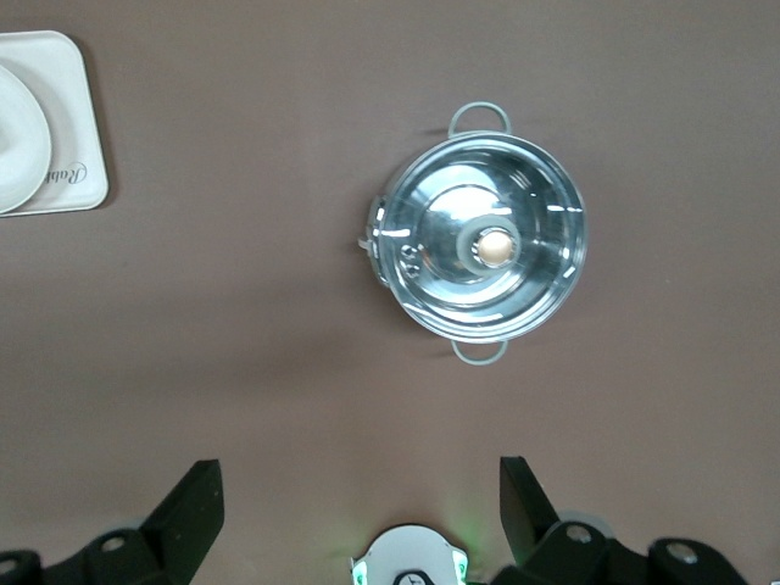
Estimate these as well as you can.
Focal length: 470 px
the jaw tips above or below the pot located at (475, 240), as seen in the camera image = below
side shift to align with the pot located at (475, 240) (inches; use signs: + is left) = -4.1
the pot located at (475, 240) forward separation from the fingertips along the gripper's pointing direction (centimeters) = 35.6
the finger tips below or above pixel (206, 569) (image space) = above
